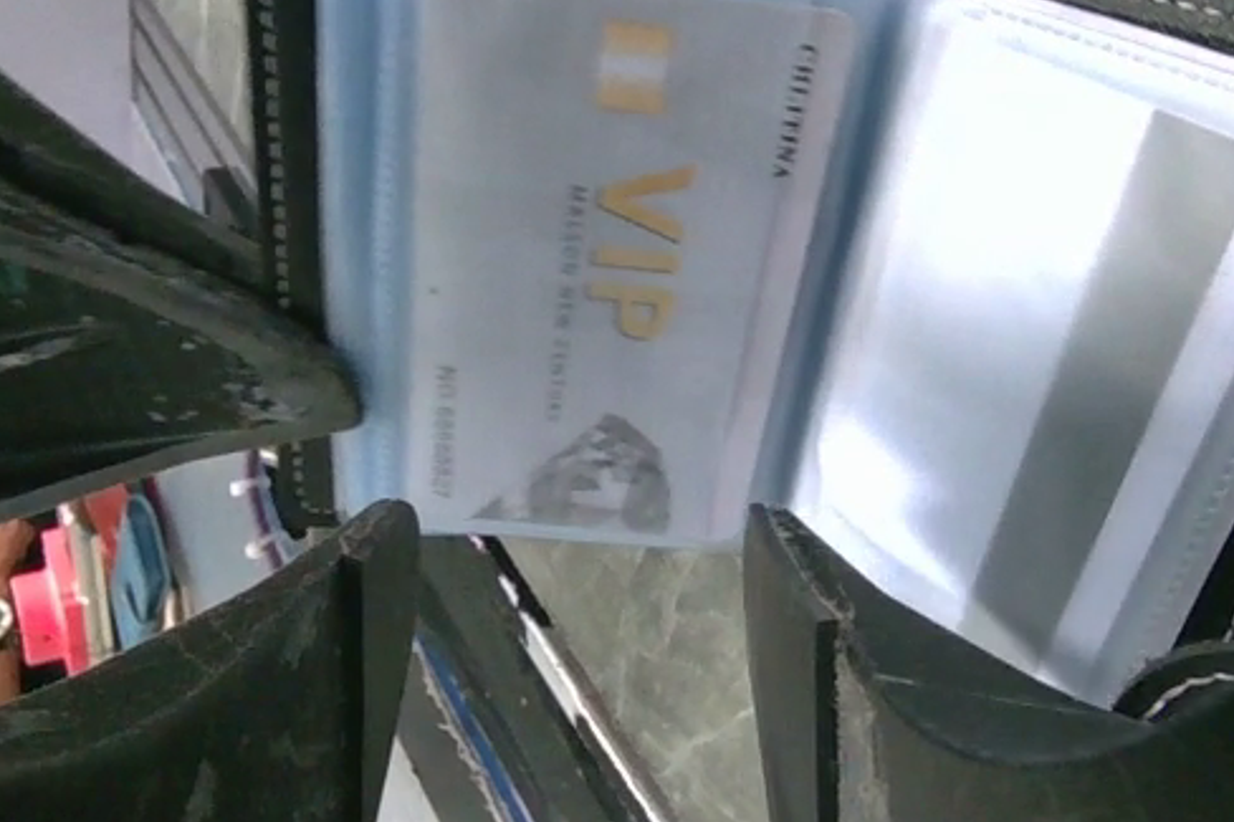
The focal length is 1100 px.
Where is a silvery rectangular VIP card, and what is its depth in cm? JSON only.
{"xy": [628, 104], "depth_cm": 13.9}
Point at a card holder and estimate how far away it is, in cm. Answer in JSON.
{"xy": [946, 233], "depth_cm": 14.1}
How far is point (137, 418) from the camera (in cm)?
16.4
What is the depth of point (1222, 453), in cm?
11.7
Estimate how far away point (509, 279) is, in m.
0.15
